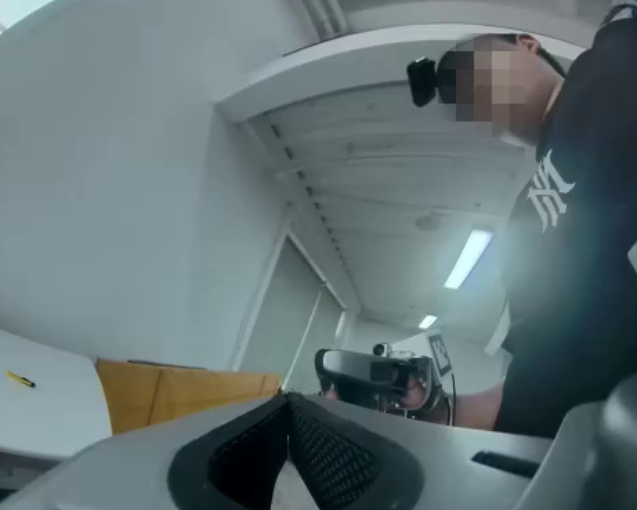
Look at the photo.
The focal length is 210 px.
**Question:** Which one is less deep in the scene, the spot at pixel column 189, row 306 or the spot at pixel column 281, row 261?
**Answer:** The spot at pixel column 189, row 306

**Question:** What's the depth of the spot at pixel column 416, row 259 in this frame?
**Answer:** 2.73 meters

**Question:** what depth is the spot at pixel column 434, row 141 at
**Answer:** 1.50 meters

**Question:** Could you tell me how far apart the spot at pixel column 189, row 306 and the spot at pixel column 281, row 261 really are?
**Answer:** 1.35 meters

**Question:** Find the distance between the spot at pixel column 459, row 366 and the spot at pixel column 434, row 141.
**Answer:** 4.28 meters

**Question:** Is the spot at pixel column 459, row 366 or is the spot at pixel column 220, row 196 the farther one from the camera?
**Answer:** The spot at pixel column 459, row 366

